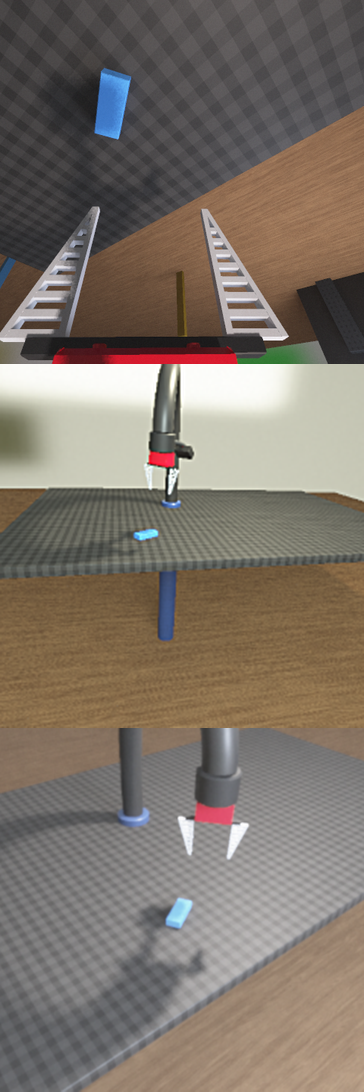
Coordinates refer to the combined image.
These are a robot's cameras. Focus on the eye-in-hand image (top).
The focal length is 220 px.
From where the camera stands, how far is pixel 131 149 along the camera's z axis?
11.66 inches

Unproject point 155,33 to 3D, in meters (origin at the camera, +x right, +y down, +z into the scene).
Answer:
(-0.027, -0.145, 0.213)

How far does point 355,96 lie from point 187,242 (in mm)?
1598

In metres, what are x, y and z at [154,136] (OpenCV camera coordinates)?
(-0.038, -0.060, 0.285)

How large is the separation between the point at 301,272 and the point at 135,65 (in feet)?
7.854

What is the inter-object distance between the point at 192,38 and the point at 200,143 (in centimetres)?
12.1

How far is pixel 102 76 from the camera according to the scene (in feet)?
0.717

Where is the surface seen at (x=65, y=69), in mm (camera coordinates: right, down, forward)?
(-127, -122, 226)

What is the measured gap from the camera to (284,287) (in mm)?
2321

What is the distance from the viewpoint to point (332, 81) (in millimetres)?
256

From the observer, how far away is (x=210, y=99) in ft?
0.850

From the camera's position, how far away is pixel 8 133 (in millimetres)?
269

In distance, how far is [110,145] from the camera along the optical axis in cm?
29.1

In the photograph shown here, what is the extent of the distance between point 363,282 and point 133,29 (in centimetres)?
268.5

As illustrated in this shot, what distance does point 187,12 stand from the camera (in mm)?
205

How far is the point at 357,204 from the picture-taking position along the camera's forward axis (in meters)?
1.533
